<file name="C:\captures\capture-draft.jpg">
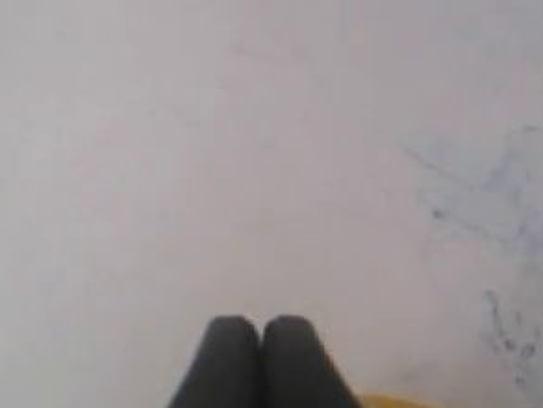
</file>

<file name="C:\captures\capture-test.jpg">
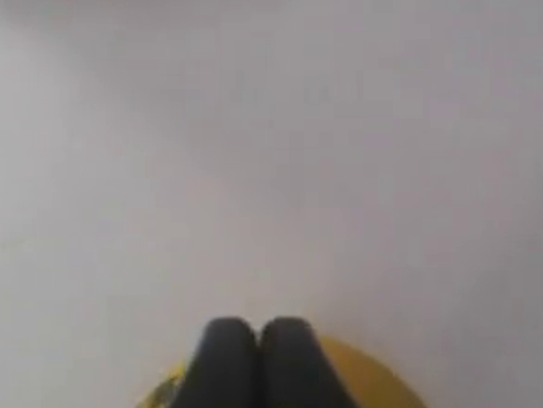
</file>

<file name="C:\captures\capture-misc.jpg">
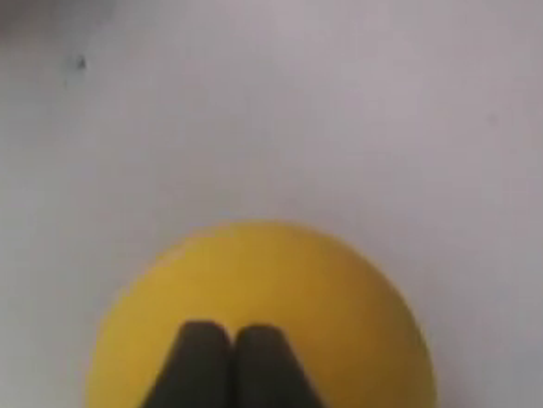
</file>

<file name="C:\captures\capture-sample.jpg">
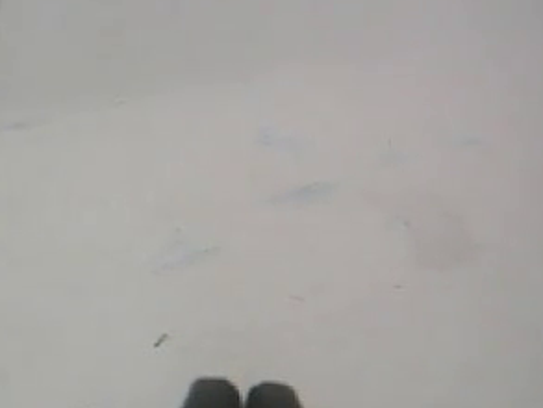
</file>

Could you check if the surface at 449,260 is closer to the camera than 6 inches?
No
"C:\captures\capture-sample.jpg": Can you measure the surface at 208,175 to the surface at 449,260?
Roughly 5.0 inches
